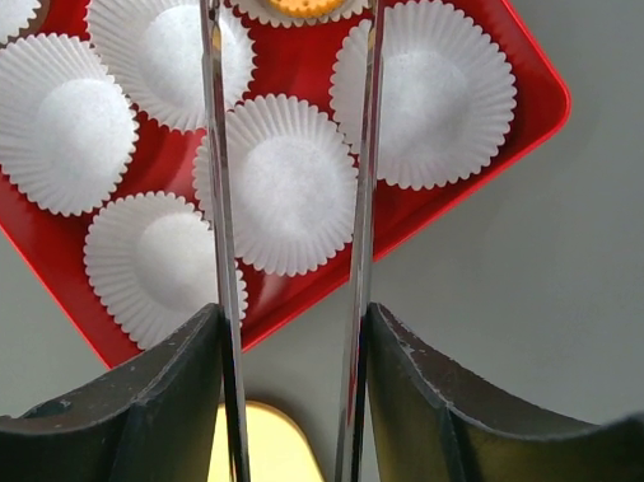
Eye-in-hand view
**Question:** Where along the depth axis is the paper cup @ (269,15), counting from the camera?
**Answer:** about 0.218 meters

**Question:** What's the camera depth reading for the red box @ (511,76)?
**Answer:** about 0.203 meters

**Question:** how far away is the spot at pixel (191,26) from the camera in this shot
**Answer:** about 0.220 meters

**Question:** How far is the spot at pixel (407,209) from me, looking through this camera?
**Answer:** about 0.222 meters

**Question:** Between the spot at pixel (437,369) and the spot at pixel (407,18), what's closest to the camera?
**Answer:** the spot at pixel (437,369)

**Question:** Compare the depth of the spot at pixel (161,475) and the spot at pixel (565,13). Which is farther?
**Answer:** the spot at pixel (565,13)

